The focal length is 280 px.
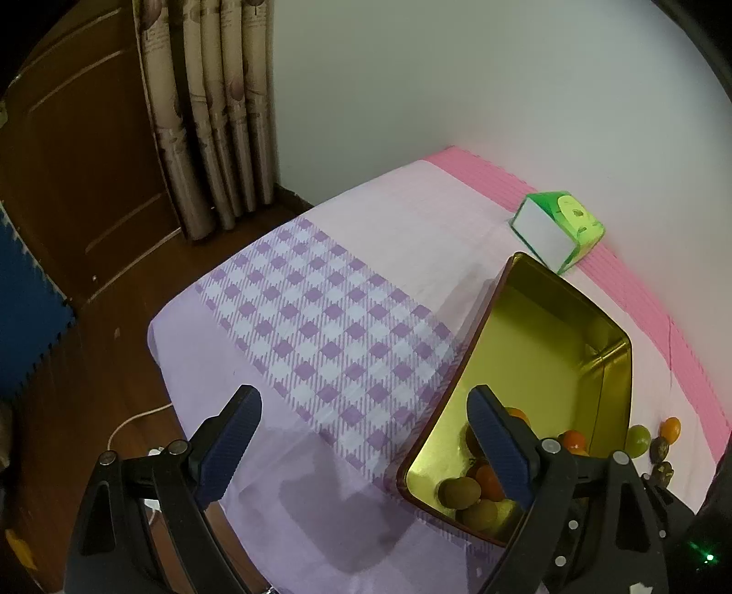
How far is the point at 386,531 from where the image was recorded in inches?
5.87

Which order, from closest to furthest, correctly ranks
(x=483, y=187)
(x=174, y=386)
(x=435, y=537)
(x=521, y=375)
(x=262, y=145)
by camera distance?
(x=435, y=537) → (x=174, y=386) → (x=521, y=375) → (x=483, y=187) → (x=262, y=145)

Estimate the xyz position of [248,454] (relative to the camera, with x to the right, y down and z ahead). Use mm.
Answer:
(-82, 101, 168)

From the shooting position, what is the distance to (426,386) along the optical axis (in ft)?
0.690

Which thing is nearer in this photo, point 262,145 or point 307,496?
point 307,496

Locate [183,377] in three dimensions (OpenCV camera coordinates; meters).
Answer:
(-0.147, 0.054, 0.192)

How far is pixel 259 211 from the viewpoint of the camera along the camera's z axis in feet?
3.474

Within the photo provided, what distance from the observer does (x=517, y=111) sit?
354 mm

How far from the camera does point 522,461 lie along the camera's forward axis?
63 mm

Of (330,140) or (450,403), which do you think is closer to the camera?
(450,403)

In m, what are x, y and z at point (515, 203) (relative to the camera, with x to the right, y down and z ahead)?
(0.242, -0.172, 0.384)

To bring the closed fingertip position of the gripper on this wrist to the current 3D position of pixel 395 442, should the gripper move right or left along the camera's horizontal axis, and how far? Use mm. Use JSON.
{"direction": "right", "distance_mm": 22}

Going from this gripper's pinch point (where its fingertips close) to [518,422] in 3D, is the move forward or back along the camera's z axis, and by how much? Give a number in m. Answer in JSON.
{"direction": "back", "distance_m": 0.051}

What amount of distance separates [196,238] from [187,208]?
0.147m

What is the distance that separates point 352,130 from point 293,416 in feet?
2.330

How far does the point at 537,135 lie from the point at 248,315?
1.740 ft

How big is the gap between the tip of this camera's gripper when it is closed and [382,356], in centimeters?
9.1

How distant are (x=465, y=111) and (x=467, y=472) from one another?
22.70 inches

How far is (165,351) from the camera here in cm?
20.1

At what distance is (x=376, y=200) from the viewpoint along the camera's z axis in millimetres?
331

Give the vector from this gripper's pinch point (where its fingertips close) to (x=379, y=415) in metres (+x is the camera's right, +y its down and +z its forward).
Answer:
(0.011, 0.041, 0.065)

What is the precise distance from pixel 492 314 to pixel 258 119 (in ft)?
3.090

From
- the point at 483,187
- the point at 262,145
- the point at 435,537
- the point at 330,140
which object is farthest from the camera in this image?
the point at 262,145

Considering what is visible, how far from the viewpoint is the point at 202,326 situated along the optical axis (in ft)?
0.713

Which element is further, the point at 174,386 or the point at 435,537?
the point at 174,386

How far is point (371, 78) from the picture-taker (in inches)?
19.30
